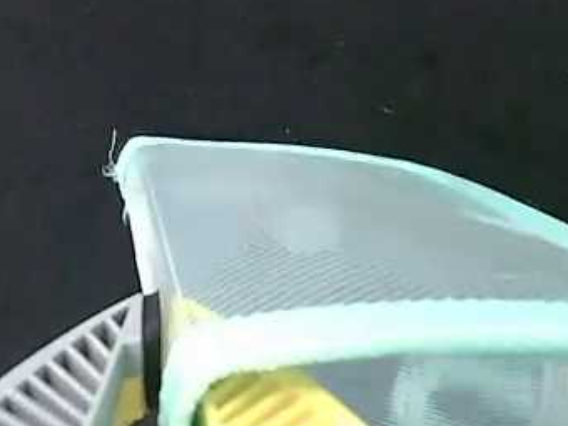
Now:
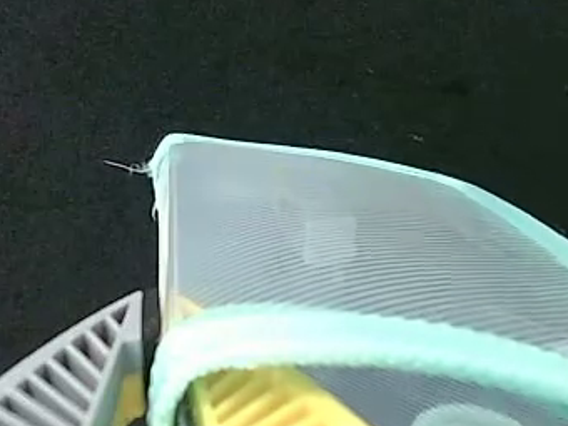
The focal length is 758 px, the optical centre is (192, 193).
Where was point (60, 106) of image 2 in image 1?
[36, 84]
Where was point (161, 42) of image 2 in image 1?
[134, 19]
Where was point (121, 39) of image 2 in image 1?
[94, 16]
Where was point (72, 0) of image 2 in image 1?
out of view
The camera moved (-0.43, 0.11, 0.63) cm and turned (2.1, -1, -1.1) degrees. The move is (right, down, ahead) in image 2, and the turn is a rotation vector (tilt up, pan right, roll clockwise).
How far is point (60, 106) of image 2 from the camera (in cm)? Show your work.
Same point in image 1: (36, 84)
Lens distortion: small
Corrected for the turn = (36, 84) rotated by (-2.1, 1, 1.1) degrees = (52, 110)
Disparity in x = 52 − 60 = -8 px, too small to triangulate
Depth by eye ≈ 30.1 cm
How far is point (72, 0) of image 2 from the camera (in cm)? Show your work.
Same point in image 1: out of view, so can't triangulate
Depth by eye ≈ 31.6 cm
